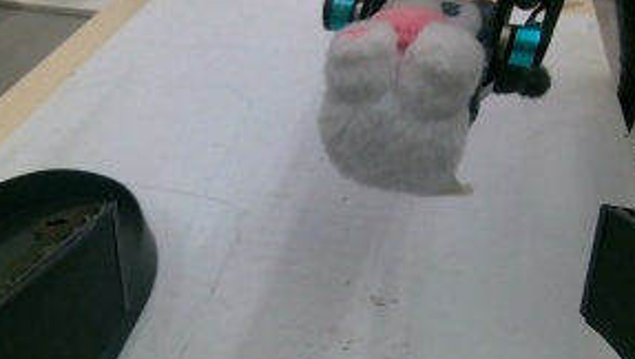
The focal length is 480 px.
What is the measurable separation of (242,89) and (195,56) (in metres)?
0.083

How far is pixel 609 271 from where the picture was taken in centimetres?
9.1

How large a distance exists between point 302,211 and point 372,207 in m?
0.049

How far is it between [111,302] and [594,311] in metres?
0.093

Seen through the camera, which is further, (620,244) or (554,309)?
(554,309)

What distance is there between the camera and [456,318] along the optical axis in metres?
0.275

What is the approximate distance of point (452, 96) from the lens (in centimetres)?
13.4

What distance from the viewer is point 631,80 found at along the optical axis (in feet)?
1.312

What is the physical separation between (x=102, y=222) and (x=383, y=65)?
86mm

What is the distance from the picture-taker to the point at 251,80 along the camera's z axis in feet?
1.484

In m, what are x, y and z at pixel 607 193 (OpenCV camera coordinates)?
(0.199, 0.010, 0.334)

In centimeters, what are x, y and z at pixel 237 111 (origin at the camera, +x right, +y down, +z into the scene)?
(-7.0, -5.9, 42.1)

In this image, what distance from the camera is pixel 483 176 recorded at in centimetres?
35.2

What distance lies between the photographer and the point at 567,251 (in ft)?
0.993

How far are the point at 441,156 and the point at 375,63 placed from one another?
0.034m

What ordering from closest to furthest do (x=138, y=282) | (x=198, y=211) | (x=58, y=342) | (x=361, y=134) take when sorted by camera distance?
1. (x=58, y=342)
2. (x=361, y=134)
3. (x=138, y=282)
4. (x=198, y=211)

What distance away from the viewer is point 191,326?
0.912 feet

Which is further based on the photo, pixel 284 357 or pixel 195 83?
pixel 195 83

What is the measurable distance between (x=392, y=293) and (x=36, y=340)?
245mm

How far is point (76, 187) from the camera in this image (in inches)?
13.47

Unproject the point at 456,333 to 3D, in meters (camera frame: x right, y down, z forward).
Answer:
(0.078, 0.086, 0.268)

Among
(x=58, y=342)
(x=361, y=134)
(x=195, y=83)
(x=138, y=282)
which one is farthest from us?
(x=195, y=83)

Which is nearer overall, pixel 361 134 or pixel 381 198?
pixel 361 134
